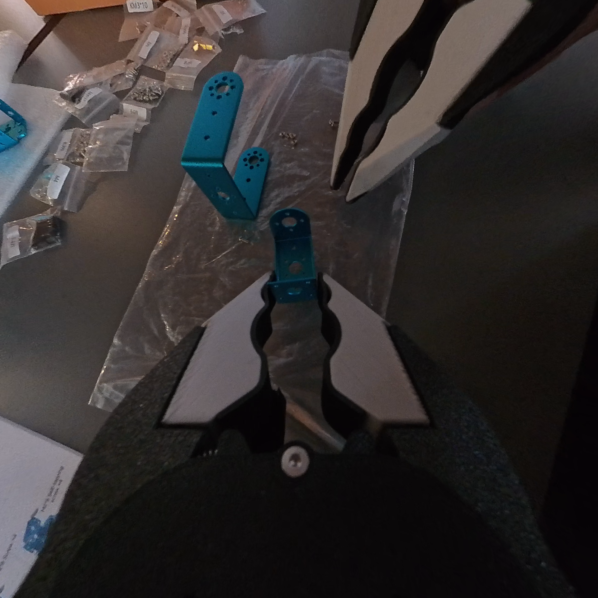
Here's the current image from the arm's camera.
Q: depth of pixel x=139, y=85
A: 242 millimetres.
Q: Pick the nearer of pixel x=345, y=333 and pixel x=138, y=393.
A: Pixel x=138, y=393.
Q: Can you measure pixel x=566, y=241 to pixel x=221, y=84?
A: 224 millimetres.
